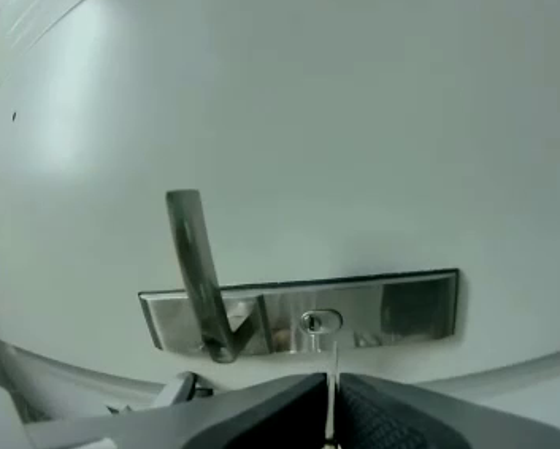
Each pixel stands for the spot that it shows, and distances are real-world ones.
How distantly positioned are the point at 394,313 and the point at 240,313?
14.0 centimetres

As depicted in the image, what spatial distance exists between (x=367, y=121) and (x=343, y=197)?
6.3cm

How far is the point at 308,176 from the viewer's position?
19.2 cm

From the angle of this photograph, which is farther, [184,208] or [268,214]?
[268,214]

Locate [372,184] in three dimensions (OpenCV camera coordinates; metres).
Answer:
(0.072, -0.033, 0.180)

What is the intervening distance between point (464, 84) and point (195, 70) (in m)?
0.229

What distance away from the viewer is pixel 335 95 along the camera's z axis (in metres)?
0.177

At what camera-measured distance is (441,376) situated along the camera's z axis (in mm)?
183

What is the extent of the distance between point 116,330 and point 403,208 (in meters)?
0.360

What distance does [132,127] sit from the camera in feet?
0.754

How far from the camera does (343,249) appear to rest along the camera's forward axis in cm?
19.2

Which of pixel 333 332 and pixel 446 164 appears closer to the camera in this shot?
pixel 446 164

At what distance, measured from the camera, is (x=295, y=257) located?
20.3 cm

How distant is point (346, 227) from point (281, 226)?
5.4 centimetres

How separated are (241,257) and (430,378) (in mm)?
231

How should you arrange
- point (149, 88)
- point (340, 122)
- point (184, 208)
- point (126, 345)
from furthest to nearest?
point (126, 345) > point (149, 88) > point (340, 122) > point (184, 208)

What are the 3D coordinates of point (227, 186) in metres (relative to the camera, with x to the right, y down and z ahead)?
(-0.045, -0.033, 0.209)

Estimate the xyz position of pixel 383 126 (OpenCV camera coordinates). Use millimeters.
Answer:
(77, -80, 172)

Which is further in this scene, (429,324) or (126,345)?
(126,345)

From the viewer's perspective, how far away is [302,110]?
0.609 feet

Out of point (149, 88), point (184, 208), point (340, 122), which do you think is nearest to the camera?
point (184, 208)

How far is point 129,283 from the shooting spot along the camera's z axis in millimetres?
255

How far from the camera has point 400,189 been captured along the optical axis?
0.175 metres
